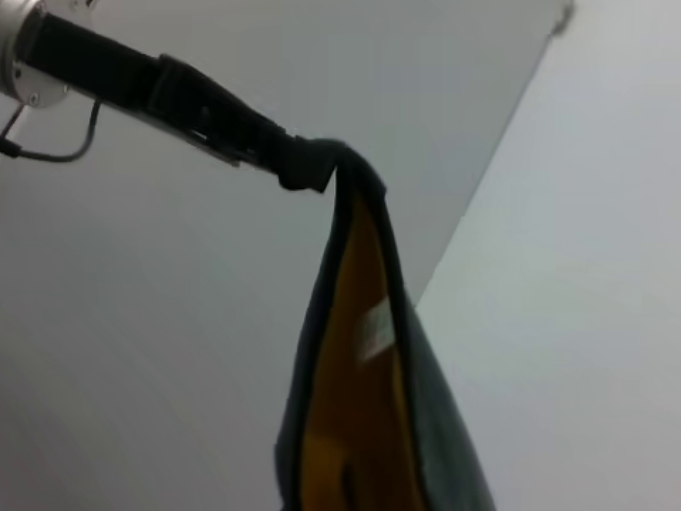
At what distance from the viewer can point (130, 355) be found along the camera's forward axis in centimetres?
69.0

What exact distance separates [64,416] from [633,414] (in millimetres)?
428

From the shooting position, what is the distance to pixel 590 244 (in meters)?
0.70

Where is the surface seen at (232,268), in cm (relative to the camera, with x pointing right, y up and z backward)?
(-8.9, -1.1, -71.6)

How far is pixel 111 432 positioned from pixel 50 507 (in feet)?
0.23

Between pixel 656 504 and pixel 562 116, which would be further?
pixel 562 116

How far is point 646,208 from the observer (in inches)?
26.86

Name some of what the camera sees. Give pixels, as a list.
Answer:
- towel (347, 427)
- small white tag (374, 332)

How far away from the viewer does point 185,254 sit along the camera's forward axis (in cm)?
70.3

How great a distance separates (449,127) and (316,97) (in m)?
0.14

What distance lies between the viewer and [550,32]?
0.85m

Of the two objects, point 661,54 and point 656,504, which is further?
point 661,54

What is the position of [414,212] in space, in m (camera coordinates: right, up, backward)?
(0.067, 0.039, -0.780)

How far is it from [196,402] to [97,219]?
166 millimetres

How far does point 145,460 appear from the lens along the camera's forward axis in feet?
2.29

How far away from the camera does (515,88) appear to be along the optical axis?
0.83 m

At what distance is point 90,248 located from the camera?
0.68 meters
